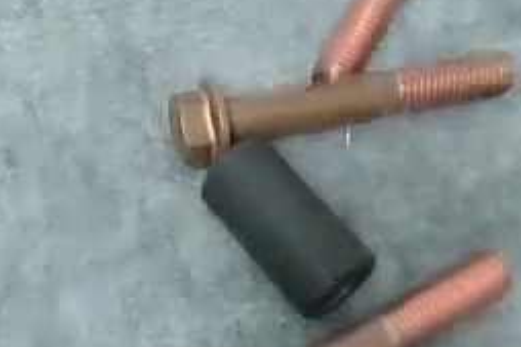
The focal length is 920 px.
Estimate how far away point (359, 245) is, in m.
0.176
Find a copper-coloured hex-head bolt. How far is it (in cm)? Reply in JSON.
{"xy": [208, 122], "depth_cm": 18.8}
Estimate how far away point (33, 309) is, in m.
0.189
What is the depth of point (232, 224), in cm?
18.4
